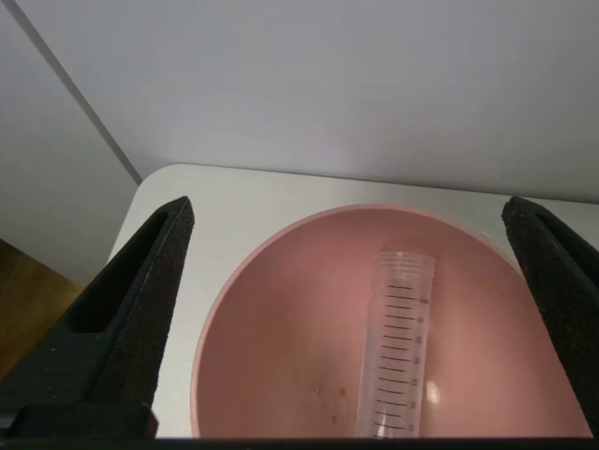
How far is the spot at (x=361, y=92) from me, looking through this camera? Looks like 21.1 cm.
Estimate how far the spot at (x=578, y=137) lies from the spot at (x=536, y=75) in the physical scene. Roughly 5.8 cm.
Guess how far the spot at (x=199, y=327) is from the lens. Around 24.8 cm.
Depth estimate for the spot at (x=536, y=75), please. Roughly 18.5 cm.
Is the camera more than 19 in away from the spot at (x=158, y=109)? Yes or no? no
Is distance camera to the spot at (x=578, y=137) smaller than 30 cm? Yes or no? yes
